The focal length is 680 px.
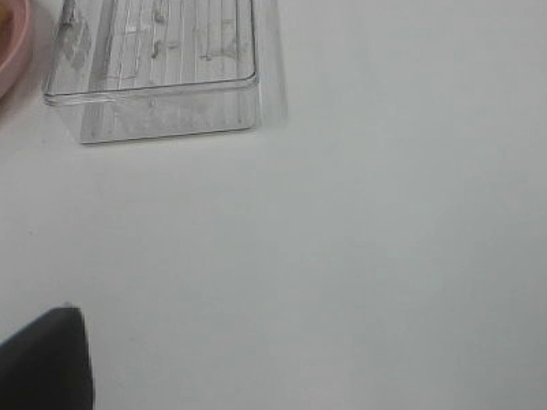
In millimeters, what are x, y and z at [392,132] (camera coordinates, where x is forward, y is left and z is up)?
(449, -79, 48)

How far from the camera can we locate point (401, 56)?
1.614 feet

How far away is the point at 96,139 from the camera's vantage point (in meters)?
0.461

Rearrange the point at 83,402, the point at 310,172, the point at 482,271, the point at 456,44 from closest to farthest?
the point at 83,402
the point at 482,271
the point at 310,172
the point at 456,44

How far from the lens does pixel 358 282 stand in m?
0.383

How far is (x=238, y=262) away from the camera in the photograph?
0.399 m

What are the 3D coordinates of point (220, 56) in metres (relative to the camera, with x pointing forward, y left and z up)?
(0.508, 0.040, 0.111)

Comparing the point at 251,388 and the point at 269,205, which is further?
the point at 269,205

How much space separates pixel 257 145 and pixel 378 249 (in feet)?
0.374

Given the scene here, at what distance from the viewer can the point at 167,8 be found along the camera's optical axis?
54.8cm

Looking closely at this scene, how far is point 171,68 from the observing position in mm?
504

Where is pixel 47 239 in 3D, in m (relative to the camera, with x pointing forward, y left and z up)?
(0.421, 0.134, -0.020)

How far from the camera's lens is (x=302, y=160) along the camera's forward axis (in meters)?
0.441

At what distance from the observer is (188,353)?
36.8cm

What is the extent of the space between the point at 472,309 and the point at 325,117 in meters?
0.168

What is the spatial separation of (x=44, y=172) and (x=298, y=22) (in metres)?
0.218

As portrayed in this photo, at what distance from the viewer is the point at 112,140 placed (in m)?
0.463

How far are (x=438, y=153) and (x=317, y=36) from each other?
145 millimetres

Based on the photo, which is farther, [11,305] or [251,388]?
[11,305]

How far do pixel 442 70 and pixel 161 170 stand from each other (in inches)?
8.27

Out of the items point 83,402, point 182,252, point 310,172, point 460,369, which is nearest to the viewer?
point 83,402

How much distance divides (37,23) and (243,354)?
1.098 feet

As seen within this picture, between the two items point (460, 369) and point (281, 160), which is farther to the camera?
point (281, 160)
